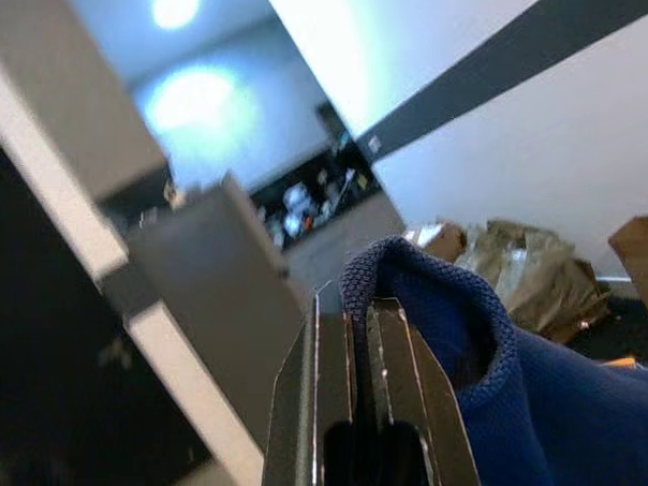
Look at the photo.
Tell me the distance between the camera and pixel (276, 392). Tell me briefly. From the lens, pixel (276, 392) is about 7.2 cm away.
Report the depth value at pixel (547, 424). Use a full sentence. Relative to the camera, pixel (547, 424) sits at a depth of 9.9 cm.
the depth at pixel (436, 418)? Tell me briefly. The camera's distance to pixel (436, 418) comes out to 6.4 cm.
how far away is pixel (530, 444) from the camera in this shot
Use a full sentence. In this image, the depth of pixel (530, 444) is roughly 8.5 cm.
